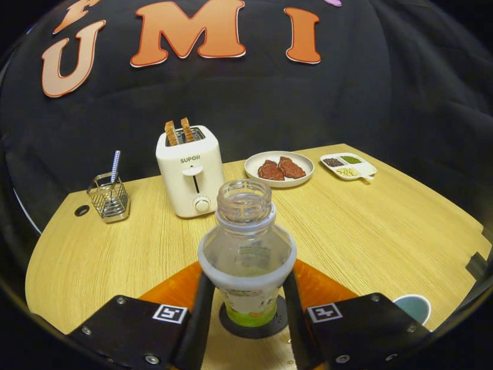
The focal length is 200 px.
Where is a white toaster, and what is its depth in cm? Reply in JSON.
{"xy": [189, 160], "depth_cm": 33.0}
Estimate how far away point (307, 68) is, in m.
0.61
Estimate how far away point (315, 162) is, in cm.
61.1
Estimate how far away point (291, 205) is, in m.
0.42
